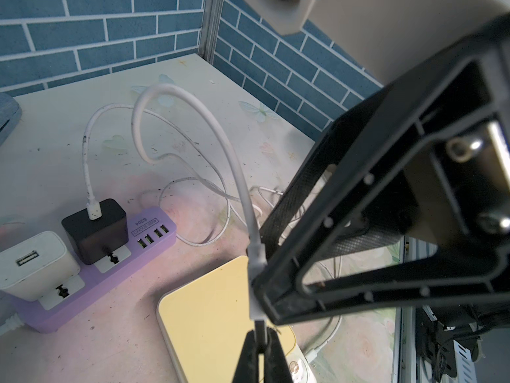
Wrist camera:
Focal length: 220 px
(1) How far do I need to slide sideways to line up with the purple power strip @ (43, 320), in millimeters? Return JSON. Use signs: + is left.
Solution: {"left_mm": 195}
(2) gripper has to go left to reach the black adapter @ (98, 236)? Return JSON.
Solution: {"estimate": true}
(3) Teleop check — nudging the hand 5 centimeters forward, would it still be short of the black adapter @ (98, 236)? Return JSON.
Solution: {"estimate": true}
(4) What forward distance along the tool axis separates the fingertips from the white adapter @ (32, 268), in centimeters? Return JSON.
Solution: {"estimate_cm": 7.1}
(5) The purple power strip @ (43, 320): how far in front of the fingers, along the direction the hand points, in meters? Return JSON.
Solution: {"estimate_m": 0.071}
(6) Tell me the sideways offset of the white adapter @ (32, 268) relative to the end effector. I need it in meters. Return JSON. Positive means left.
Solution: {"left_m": 0.177}
